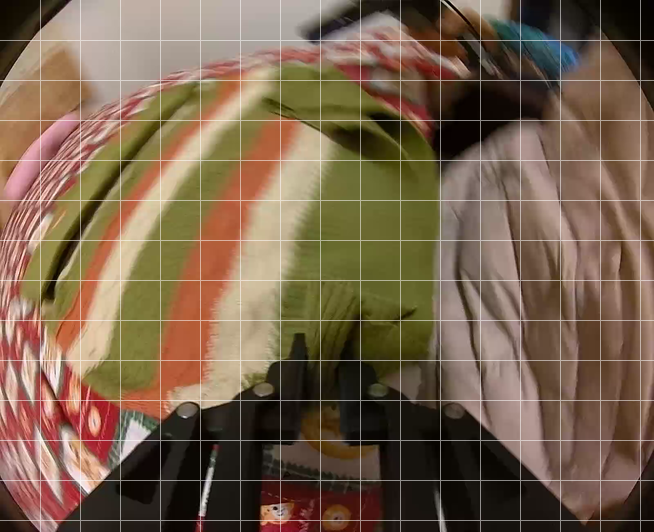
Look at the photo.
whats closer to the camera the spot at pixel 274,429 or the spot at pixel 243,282 Closer: the spot at pixel 274,429
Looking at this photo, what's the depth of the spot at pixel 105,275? Estimated at 14.0 cm.
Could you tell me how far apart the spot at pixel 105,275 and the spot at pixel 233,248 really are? Looks like 11.3 cm.
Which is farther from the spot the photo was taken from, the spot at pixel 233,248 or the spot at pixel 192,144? The spot at pixel 192,144 is farther.
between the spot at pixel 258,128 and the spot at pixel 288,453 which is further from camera the spot at pixel 258,128
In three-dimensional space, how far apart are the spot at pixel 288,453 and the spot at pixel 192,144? Just about 26.0 cm.
